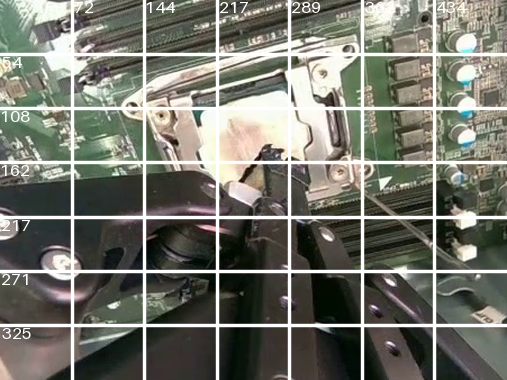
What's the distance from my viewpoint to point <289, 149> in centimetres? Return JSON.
{"answer_cm": 19.7}

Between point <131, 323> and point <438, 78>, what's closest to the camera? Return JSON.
{"answer": "point <438, 78>"}

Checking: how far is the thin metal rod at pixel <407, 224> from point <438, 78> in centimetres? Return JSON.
{"answer_cm": 7.0}

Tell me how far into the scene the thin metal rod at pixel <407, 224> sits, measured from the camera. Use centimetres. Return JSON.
{"answer_cm": 21.9}

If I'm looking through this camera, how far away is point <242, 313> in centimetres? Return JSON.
{"answer_cm": 8.0}

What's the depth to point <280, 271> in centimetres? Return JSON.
{"answer_cm": 9.1}

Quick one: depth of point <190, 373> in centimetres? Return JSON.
{"answer_cm": 6.6}

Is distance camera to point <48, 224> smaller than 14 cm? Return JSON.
{"answer": true}

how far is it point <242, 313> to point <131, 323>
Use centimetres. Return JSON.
{"answer_cm": 19.4}

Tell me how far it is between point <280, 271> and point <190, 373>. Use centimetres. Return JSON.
{"answer_cm": 3.2}

